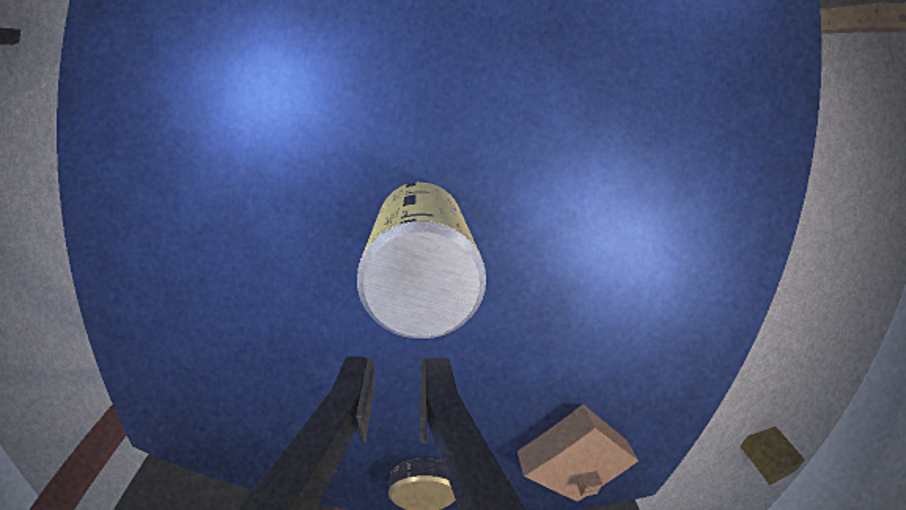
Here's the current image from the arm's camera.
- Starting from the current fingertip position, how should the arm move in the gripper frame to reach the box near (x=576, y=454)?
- Right: 18.4cm; down: 24.3cm; forward: 12.7cm.
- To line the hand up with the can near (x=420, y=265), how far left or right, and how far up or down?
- Right: 0.9cm; up: 2.7cm.
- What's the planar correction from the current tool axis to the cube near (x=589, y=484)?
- Right: 20.8cm; down: 28.7cm.
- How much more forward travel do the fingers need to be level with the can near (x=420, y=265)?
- Approx. 4.7cm.
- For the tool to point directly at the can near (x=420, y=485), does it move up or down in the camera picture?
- Down.
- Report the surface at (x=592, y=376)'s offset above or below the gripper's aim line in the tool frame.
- Down: 16.1cm.
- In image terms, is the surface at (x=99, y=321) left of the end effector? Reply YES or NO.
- YES.
